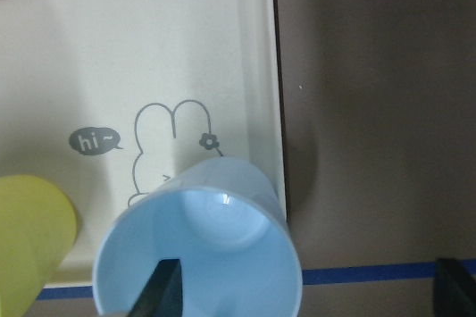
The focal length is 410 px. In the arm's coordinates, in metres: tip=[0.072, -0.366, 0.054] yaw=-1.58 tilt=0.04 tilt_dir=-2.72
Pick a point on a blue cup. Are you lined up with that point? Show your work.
Blue cup: at (215, 219)
Going straight down, the gripper lands at: (302, 209)
Error right in the picture ≈ -0.045 m
Error up in the picture ≈ -0.002 m
Picture right, in the arm's axes = (cos(yaw), sin(yaw)) = (cos(-1.58), sin(-1.58)) = (-0.009, -1.000)
Picture up, in the arm's axes = (-sin(yaw), cos(yaw)) = (1.000, -0.009)
Move = error right * picture right + error up * picture up = -0.045 * (-0.009, -1.000) + (-0.002) * (1.000, -0.009) = (-0.002, 0.045) m
Target = tip + move = (0.072, -0.366) + (-0.002, 0.045) = (0.070, -0.321) m
Distance to move = sqrt((-0.002)^2 + 0.045^2) = 0.045 m
Lined up (within 0.02 m)? 0.045 >= 0.02, so no
